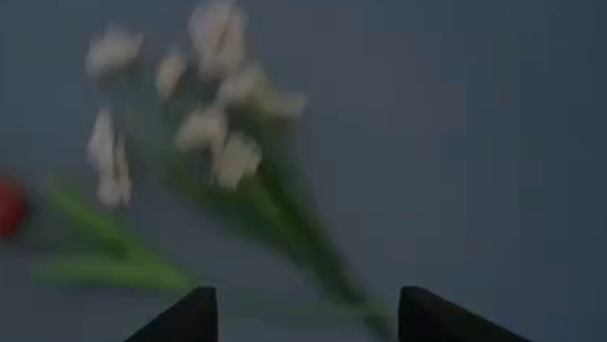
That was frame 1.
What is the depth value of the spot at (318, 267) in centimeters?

33.6 cm

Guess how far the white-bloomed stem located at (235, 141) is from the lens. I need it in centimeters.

33.8 cm

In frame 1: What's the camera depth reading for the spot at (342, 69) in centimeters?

37.6 cm

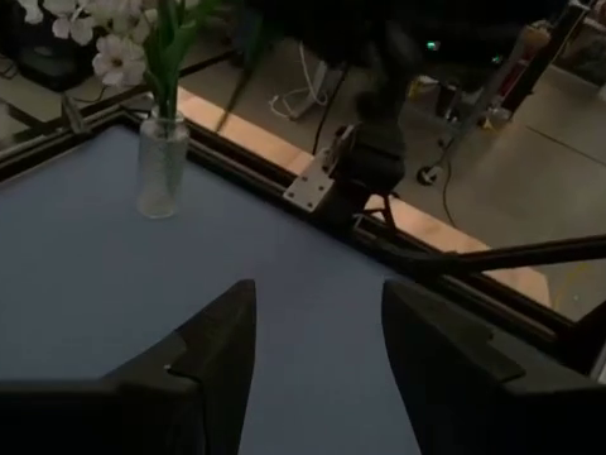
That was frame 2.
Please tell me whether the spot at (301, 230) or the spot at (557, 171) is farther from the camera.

the spot at (557, 171)

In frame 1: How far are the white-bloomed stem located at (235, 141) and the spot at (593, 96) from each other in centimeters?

27.2 cm

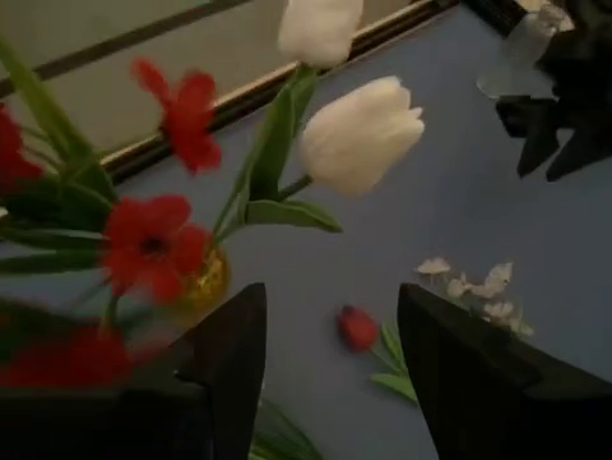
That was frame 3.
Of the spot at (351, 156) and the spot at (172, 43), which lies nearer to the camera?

the spot at (351, 156)

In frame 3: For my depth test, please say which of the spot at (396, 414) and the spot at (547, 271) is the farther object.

the spot at (547, 271)

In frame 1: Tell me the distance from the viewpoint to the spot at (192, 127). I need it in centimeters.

33.7 cm

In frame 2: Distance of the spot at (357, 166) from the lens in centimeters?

51.9 cm

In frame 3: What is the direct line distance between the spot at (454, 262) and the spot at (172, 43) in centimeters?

153.7 cm

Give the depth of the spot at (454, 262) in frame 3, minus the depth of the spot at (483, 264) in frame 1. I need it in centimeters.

14.5 cm

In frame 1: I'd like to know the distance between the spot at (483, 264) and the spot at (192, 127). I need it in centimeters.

21.7 cm

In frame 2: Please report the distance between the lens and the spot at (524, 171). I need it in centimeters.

331.2 cm

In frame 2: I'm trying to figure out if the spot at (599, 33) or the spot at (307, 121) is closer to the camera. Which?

the spot at (307, 121)

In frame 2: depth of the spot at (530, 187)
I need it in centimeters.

310.0 cm

